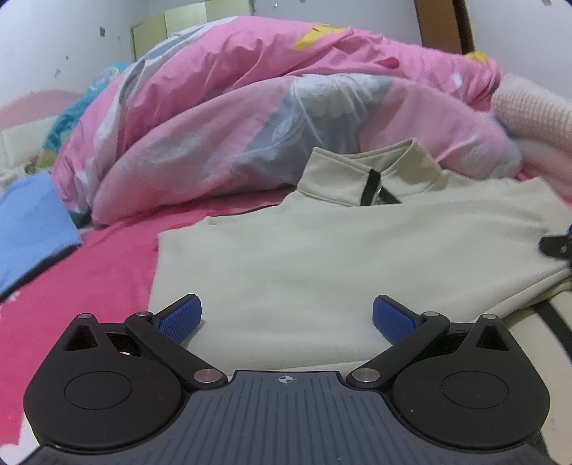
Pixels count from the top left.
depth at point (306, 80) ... 34 cm
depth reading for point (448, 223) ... 21 cm
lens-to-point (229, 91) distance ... 37 cm
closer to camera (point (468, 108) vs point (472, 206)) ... Point (472, 206)
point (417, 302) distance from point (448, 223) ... 10 cm
